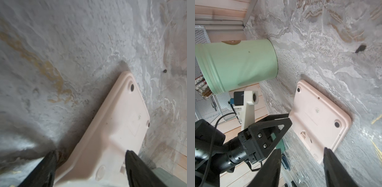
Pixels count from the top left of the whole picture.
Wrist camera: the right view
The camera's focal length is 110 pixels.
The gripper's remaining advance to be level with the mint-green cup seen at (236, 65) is 168mm.
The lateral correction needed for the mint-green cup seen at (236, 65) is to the left.
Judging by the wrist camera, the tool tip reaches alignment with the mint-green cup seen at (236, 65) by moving up.
